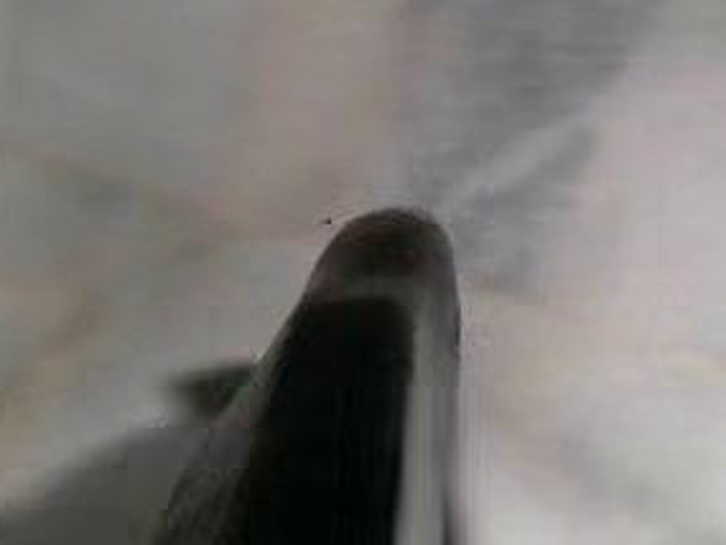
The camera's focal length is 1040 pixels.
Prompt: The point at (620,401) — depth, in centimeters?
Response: 65.1

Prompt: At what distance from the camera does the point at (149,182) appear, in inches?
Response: 29.6

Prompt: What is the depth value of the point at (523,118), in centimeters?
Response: 66.3

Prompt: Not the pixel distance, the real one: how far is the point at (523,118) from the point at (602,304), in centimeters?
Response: 13.1

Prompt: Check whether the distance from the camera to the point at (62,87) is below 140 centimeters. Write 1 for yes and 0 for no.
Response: 1

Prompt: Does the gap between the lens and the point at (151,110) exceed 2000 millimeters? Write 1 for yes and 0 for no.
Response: 0

